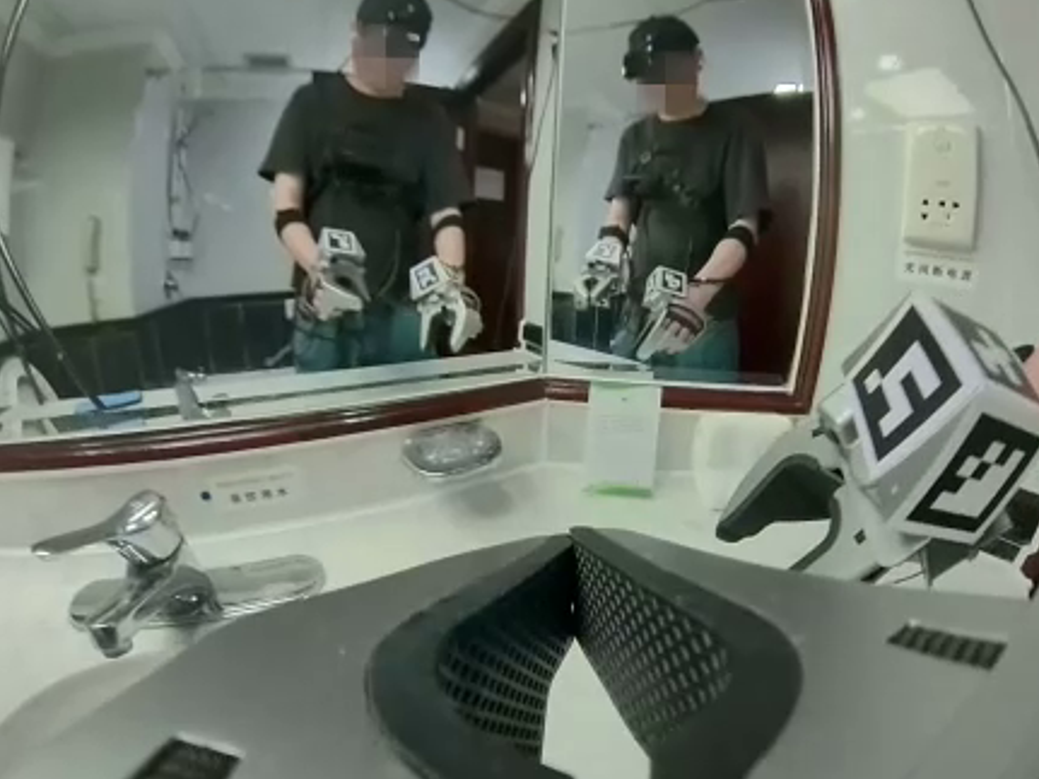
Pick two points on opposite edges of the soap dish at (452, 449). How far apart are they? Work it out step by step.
Real size ≈ 10.9 cm
Edge pixels: (403, 460), (500, 440)
Size in pixels = √((500 − 403)² + (460 − 440)²) = 99 px
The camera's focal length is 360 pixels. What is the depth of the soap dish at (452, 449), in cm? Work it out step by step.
Distance = focal length × real size / size in pixels = 360 × 10.9 / 99 = 39.6 cm
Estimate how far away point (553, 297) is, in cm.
48.0
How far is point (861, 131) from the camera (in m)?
0.361
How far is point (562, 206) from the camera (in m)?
0.454
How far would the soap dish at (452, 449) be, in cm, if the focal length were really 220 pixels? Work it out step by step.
Distance = focal length × real size / size in pixels = 220 × 10.9 / 99 = 24.2 cm
